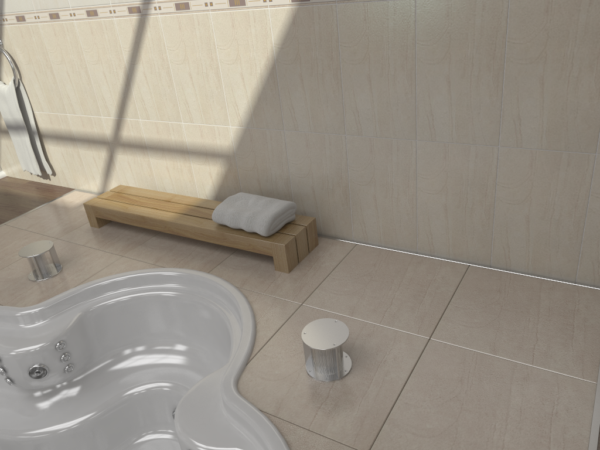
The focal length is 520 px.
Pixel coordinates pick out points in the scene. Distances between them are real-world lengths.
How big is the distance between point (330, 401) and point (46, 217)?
2212 mm

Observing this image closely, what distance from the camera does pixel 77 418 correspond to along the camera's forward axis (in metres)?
2.13

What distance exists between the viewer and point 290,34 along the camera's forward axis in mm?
2067

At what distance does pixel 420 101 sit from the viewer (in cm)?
191

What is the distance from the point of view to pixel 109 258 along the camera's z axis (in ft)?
8.14

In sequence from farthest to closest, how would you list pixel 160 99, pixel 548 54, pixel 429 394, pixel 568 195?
pixel 160 99
pixel 568 195
pixel 548 54
pixel 429 394

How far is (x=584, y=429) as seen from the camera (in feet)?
4.46

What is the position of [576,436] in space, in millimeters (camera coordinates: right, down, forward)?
(714, 548, 1343)

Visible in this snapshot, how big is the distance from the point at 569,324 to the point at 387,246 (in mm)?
797

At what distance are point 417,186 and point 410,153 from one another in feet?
0.46

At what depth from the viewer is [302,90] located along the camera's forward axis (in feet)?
7.07

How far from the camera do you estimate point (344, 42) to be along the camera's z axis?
196 cm

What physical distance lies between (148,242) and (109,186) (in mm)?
770

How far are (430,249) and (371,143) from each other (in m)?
0.51

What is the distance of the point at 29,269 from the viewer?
97.1 inches

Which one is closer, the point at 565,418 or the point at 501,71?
the point at 565,418

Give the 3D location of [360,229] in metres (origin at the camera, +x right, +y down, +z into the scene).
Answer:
(0.27, 0.02, 2.32)

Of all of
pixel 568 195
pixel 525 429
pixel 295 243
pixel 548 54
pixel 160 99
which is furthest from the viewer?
pixel 160 99

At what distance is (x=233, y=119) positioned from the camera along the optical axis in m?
2.42

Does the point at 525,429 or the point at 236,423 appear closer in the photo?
the point at 525,429

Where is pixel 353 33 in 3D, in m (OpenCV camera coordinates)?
(0.20, -0.71, 1.93)

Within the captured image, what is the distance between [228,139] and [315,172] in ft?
1.58

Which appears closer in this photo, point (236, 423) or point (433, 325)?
point (236, 423)
